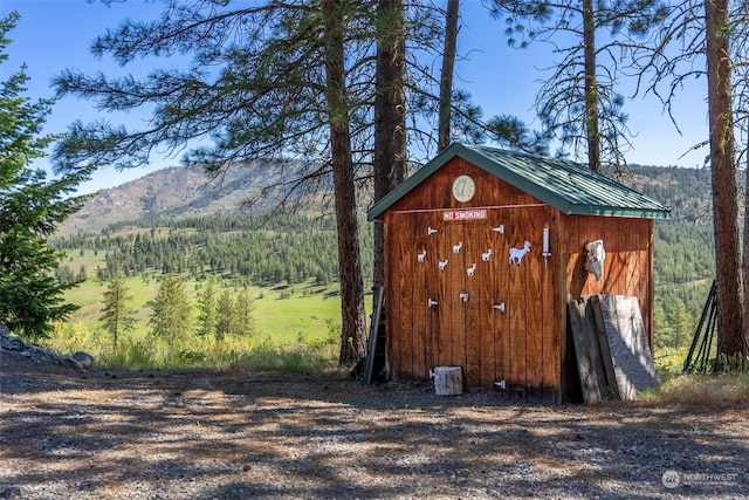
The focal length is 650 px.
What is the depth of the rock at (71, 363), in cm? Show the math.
Opposite edges: (60, 361), (82, 367)
Physical size ≈ 32.8 cm
Size in the image = √((82 − 60)² + (367 − 361)²) = 23 px
Depth = focal length × physical size ÷ size in the image = 650 × 32.8 ÷ 23 = 927.0 cm
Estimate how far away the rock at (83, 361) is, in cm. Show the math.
Opposite edges: (70, 358), (94, 358)
Physical size ≈ 35.1 cm
Size in the image = 94 − 70 = 24 px
Depth = focal length × physical size ÷ size in the image = 650 × 35.1 ÷ 24 = 950.6 cm
